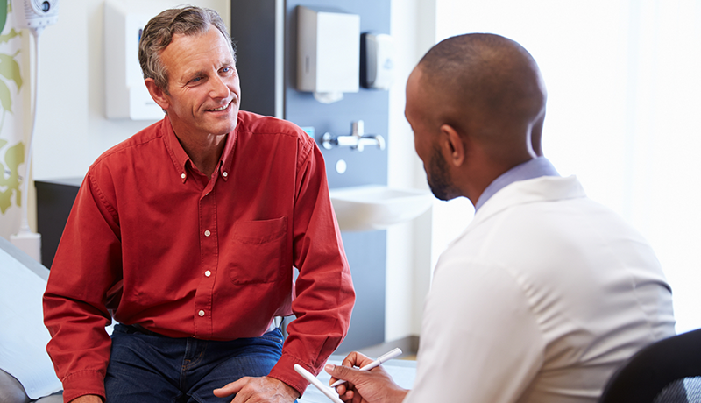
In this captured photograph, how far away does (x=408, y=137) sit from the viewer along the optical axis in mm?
3191

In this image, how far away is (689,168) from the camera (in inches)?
92.7

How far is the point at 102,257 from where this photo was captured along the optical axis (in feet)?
4.47

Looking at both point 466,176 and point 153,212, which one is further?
point 153,212

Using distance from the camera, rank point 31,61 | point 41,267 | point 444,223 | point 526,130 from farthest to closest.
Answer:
point 444,223, point 31,61, point 41,267, point 526,130

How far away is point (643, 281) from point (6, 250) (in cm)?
170

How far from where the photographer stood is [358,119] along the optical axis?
2.92 metres

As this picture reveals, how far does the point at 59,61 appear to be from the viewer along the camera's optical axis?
2.29 m

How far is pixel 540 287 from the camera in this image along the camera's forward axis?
0.69 meters

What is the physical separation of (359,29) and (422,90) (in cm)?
201

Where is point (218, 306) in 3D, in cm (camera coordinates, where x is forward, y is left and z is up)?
(137, 29, -23)

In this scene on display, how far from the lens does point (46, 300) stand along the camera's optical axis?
52.9 inches

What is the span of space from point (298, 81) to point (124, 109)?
70cm

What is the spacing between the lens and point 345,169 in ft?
9.43

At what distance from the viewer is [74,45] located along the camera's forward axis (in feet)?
7.62

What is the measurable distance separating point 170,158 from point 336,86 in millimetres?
1357

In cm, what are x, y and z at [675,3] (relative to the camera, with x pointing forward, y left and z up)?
(234, -120, 73)

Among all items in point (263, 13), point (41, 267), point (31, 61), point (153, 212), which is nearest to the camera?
point (153, 212)

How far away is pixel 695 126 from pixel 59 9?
235 cm

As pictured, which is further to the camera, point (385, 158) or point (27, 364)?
point (385, 158)

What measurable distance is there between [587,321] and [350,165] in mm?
2231

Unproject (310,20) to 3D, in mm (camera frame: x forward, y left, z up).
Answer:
(2590, 163, 741)
